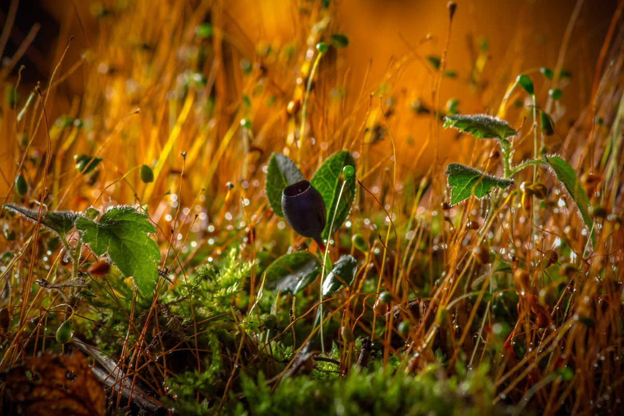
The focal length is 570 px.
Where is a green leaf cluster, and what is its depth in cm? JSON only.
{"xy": [319, 181], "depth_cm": 9.5}
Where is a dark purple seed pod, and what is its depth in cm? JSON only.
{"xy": [304, 210], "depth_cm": 8.5}
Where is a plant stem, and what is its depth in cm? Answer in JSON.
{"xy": [324, 268], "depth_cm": 9.0}
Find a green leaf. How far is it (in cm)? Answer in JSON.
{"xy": [573, 190], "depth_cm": 7.9}
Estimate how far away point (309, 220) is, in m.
0.086
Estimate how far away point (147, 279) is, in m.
0.078
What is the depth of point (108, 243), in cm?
7.8
